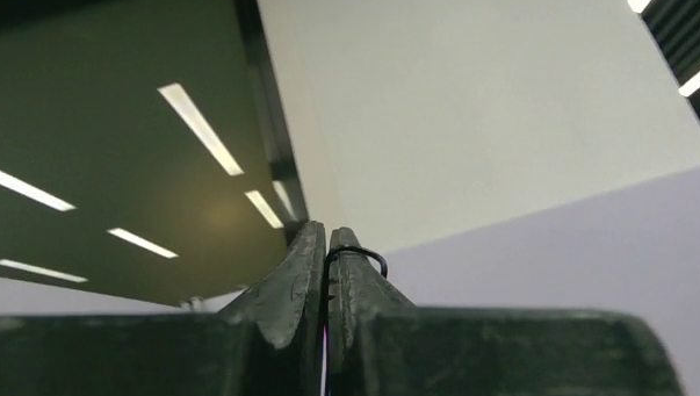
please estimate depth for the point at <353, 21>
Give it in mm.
approx. 1119 mm
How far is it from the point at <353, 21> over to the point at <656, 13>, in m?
approx. 2.529 m
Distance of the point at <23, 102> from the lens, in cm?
approx. 116.6 cm
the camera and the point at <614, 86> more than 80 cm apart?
yes
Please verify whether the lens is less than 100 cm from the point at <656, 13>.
no
